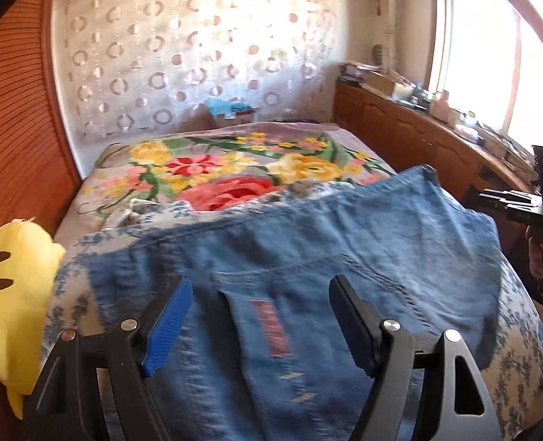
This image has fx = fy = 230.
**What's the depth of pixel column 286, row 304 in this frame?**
16.9 centimeters

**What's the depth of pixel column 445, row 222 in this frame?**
26.8 centimeters

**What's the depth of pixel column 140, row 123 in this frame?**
149.2 centimeters

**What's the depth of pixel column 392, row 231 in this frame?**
25.5 centimeters

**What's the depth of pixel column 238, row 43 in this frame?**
135.8 centimeters

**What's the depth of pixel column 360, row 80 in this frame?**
157.5 centimeters

